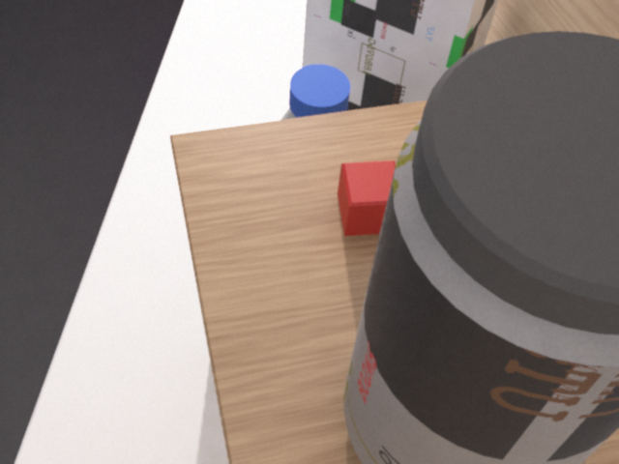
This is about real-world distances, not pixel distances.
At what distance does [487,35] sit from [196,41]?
0.247 meters

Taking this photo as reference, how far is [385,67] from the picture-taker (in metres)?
0.439

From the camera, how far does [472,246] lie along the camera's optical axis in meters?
0.145

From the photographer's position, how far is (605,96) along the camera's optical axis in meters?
0.164

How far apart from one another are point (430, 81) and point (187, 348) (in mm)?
210

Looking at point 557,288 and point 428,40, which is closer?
point 557,288

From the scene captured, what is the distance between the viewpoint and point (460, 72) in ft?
0.544

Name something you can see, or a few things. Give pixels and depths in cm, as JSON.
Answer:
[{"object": "cube", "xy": [364, 195], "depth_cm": 29.9}]

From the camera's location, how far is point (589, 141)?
156 mm

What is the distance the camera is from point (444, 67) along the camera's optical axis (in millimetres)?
417

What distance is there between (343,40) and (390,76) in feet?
0.112

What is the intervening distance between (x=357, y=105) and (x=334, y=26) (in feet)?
0.183

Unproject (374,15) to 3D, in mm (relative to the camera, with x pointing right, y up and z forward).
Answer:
(35, 117, 416)

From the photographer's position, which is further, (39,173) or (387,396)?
(39,173)

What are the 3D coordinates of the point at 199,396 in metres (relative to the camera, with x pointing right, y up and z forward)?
(-0.063, -0.094, 0.438)

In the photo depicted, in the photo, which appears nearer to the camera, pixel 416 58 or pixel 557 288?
pixel 557 288

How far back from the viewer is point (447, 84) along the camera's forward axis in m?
0.163

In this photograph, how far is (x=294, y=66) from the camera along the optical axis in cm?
60.2
